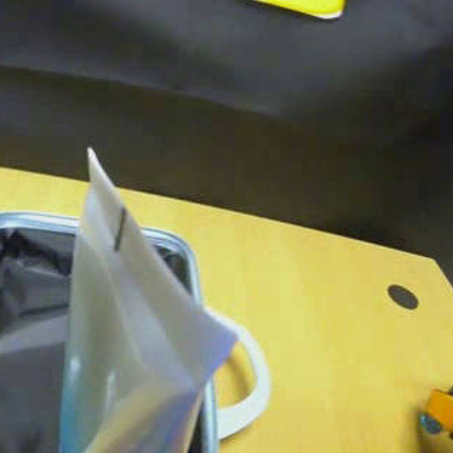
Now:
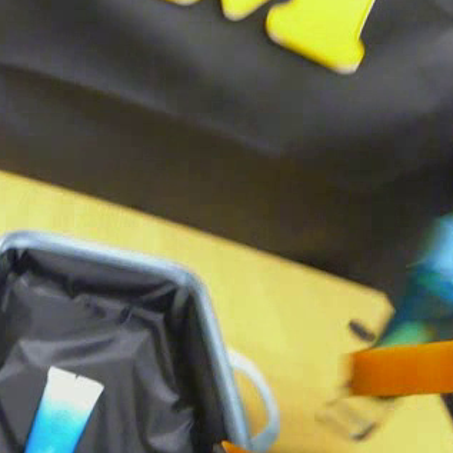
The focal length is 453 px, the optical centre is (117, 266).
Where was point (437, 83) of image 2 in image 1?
[433, 18]
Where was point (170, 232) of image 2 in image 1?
[185, 209]
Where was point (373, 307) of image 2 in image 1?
[419, 272]
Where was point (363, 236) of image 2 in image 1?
[396, 194]
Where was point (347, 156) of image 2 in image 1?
[356, 109]
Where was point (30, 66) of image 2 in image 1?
[20, 66]
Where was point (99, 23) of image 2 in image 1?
[73, 13]
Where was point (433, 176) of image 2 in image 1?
out of view
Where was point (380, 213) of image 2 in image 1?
[409, 167]
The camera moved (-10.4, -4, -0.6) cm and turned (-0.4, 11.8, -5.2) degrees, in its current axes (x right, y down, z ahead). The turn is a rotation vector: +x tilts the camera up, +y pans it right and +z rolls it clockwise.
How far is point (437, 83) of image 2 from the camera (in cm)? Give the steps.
Same point in image 1: (433, 18)
Lens distortion: too large to triangulate
Depth by eye ~ 49.8 cm
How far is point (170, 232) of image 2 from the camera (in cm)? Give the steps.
Same point in image 1: (185, 209)
Lens distortion: too large to triangulate
Depth by eye ~ 67.4 cm
